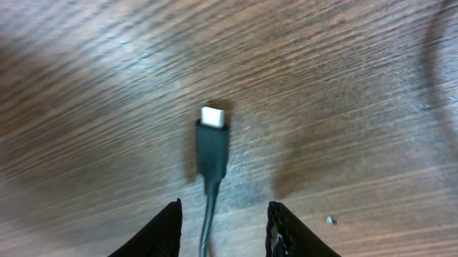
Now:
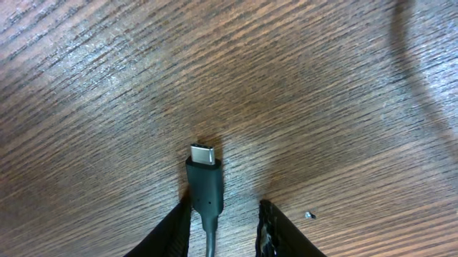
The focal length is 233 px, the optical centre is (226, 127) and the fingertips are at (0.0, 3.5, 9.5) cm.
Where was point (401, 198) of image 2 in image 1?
[420, 215]
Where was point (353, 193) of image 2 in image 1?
[375, 205]
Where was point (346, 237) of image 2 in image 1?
[363, 245]
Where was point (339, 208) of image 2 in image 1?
[360, 217]
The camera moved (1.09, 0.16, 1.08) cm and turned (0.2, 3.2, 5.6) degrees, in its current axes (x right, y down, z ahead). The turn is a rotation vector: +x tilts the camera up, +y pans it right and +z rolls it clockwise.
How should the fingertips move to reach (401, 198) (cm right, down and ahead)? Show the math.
Match in image 1: (420, 215)
Lens distortion: small
Without the rotation = (420, 215) rotated by (-0.2, -3.2, -5.6) degrees = (406, 194)
Disparity in x = 406 − 401 = 5 px, too small to triangulate
Depth ≈ 9.0 cm
Right of the camera = (x − centre x) × depth ÷ focal length = (401 − 226) × 9.0 ÷ 233 = 6.8 cm
Down from the camera = (y − centre y) × depth ÷ focal length = (198 − 127) × 9.0 ÷ 233 = 2.7 cm
From the fingertips = (right, down, depth) − fingertips = (6.8, 2.7, 9.0) − (0.0, 3.5, 9.5) = (6.8, -0.8, -0.5) cm
Between the fingers? no
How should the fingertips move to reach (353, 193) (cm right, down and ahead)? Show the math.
Match in image 1: (375, 205)
Lens distortion: small
Without the rotation = (375, 205) rotated by (-0.2, -3.2, -5.6) degrees = (364, 189)
Disparity in x = 364 − 353 = 11 px
Pixels from centre = 364 − 226 = 138 px
Depth = (focal length × move right − pixels from centre × move ahead) ÷ disparity = (233 × 1.09 − 138 × 1.08) ÷ 11 = (253.97 − 149.04) ÷ 11 = 104.93 ÷ 11 = 9.5 cm
Right of the camera = (x − centre x) × depth ÷ focal length = (353 − 226) × 9.5 ÷ 233 = 5.2 cm
Down from the camera = (y − centre y) × depth ÷ focal length = (193 − 127) × 9.5 ÷ 233 = 2.7 cm
From the fingertips = (right, down, depth) − fingertips = (5.2, 2.7, 9.5) − (0.0, 3.5, 9.5) = (5.2, -0.8, 0.0) cm
Between the fingers? no
